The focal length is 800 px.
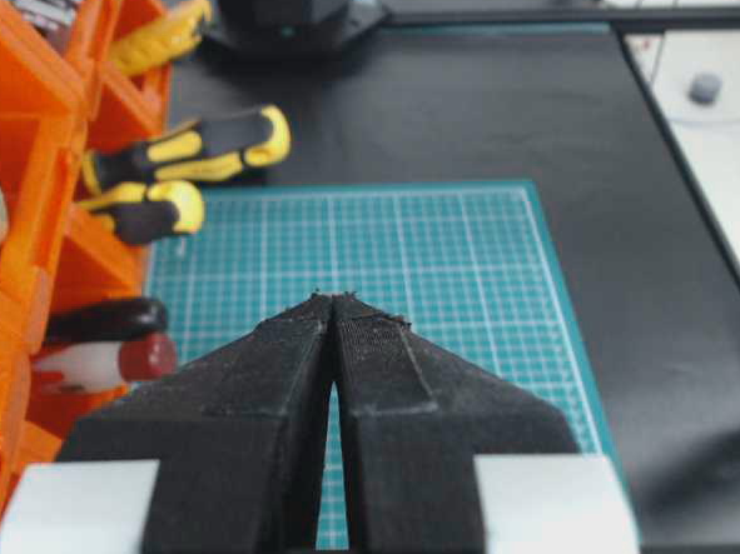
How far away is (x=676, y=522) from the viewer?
43.7 centimetres

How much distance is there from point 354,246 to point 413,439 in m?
0.484

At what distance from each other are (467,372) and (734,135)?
191.9cm

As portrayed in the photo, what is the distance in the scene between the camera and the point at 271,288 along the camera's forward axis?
530 millimetres

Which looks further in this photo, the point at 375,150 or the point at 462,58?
the point at 462,58

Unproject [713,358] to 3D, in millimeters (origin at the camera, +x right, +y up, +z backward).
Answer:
(218, -52, -510)

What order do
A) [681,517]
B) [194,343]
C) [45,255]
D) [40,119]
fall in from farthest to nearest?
[194,343] → [681,517] → [40,119] → [45,255]

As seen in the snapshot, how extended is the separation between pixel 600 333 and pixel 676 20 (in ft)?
1.287

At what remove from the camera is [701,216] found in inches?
23.50

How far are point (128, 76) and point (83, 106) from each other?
0.182 metres

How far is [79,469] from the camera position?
69mm

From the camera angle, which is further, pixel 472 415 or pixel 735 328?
pixel 735 328

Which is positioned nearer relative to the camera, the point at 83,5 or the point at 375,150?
the point at 83,5

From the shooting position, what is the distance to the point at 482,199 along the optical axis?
595 millimetres

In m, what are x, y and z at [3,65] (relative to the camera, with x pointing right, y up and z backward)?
(-0.116, 0.067, -0.249)

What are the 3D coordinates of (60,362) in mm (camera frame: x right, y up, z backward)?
(-116, -32, -296)

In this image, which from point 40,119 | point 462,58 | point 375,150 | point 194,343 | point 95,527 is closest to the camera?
point 95,527

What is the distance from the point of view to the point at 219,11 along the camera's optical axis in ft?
2.380

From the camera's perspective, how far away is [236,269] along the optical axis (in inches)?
21.24

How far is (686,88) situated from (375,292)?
1.645 metres

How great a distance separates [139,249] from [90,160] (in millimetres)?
51

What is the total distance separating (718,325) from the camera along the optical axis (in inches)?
20.79

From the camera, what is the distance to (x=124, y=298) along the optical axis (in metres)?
0.308
